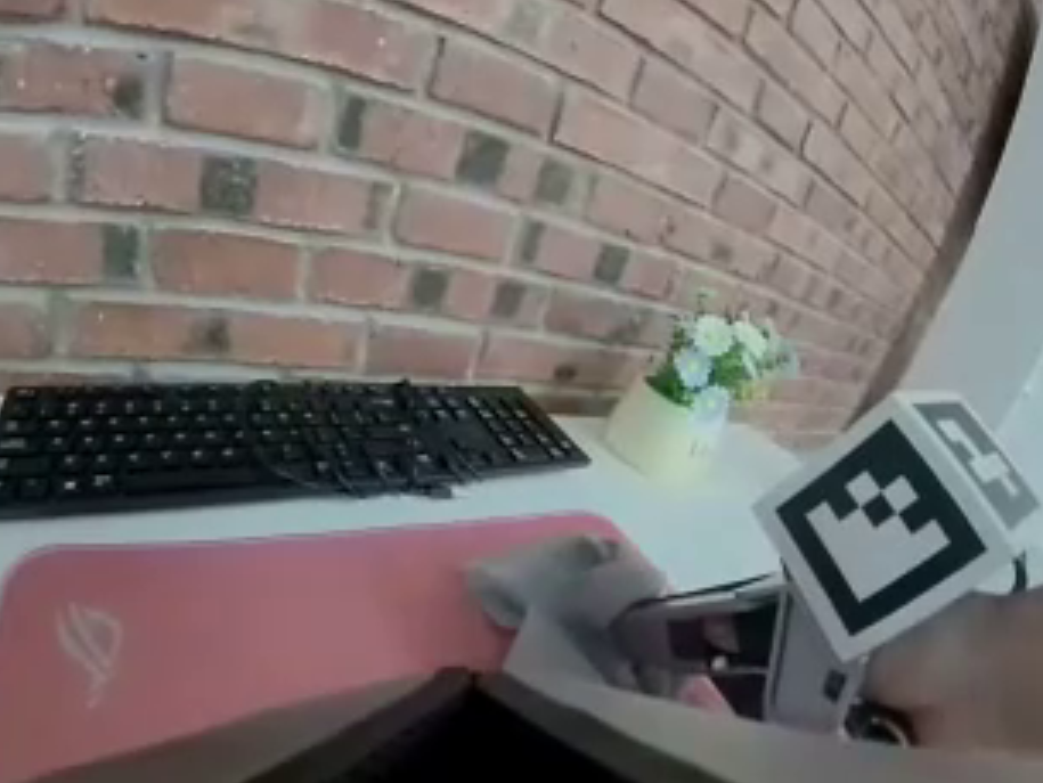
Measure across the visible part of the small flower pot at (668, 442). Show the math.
True span: about 11.4 cm
Edges: (611, 420), (717, 448)
Span in the image = sqrt((717 - 611)^2 + (448 - 420)^2) = 110 px
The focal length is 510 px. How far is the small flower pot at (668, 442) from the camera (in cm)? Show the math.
Depth = focal length * true span / span in the image = 510 * 11.4 / 110 = 52.9 cm
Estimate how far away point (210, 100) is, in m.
0.29
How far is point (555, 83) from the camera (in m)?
0.39
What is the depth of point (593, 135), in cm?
42.7
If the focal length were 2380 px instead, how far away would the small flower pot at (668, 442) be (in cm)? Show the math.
Depth = focal length * true span / span in the image = 2380 * 11.4 / 110 = 246.7 cm
